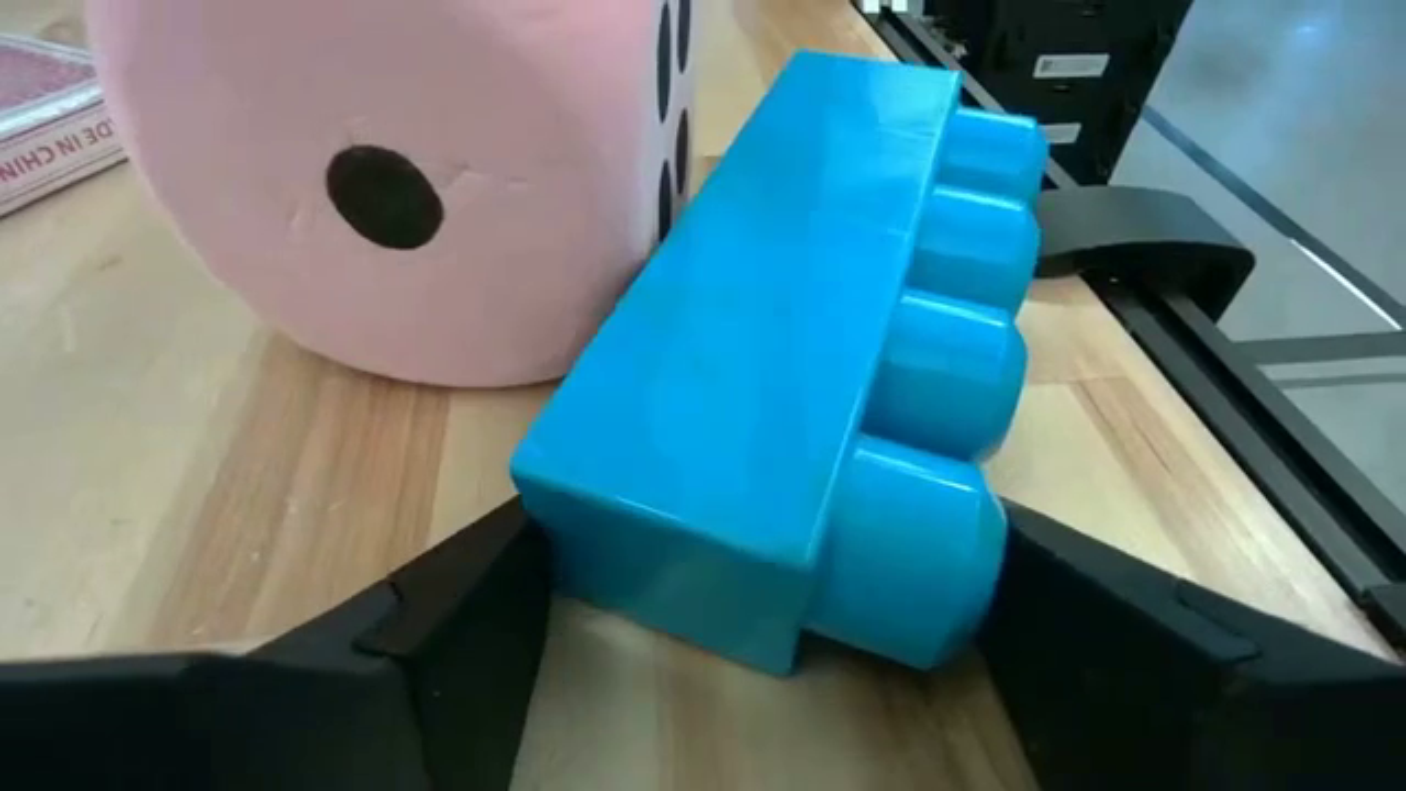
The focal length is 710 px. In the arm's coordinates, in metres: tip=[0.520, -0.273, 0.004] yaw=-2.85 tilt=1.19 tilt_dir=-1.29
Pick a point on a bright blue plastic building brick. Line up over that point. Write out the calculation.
Bright blue plastic building brick: pixel (780, 383)
Going straight down, the gripper lands at: (773, 526)
Gap right in the picture ≈ -0.001 m
Gap up in the picture ≈ 0.001 m
Picture right, in the arm's axes = (cos(yaw), sin(yaw)) = (cos(-2.85), sin(-2.85)) = (-0.958, -0.287)
Picture up, in the arm's axes = (-sin(yaw), cos(yaw)) = (0.287, -0.958)
Move = gap right × picture right + gap up × picture up = -0.001 × (-0.958, -0.287) + 0.001 × (0.287, -0.958) = (0.001, -0.001) m
Goal = tip + move = (0.520, -0.273) + (0.001, -0.001) = (0.521, -0.274) m
Length of the move = √(0.001² + (-0.001)²) = 0.001 m
Lined up to begin with (within 0.02 m)? 0.001 < 0.02, so yes
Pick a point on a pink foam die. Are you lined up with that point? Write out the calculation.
Pink foam die: pixel (407, 185)
Going straight down, the gripper lands at: (773, 526)
Gap right in the picture ≈ -0.053 m
Gap up in the picture ≈ 0.025 m
Picture right, in the arm's axes = (cos(yaw), sin(yaw)) = (cos(-2.85), sin(-2.85)) = (-0.958, -0.287)
Picture up, in the arm's axes = (-sin(yaw), cos(yaw)) = (0.287, -0.958)
Move = gap right × picture right + gap up × picture up = -0.053 × (-0.958, -0.287) + 0.025 × (0.287, -0.958) = (0.058, -0.009) m
Goal = tip + move = (0.520, -0.273) + (0.058, -0.009) = (0.578, -0.282) m
Length of the move = √(0.058² + (-0.009)²) = 0.059 m
Lined up (within 0.02 m)? 0.059 ≥ 0.02, so no
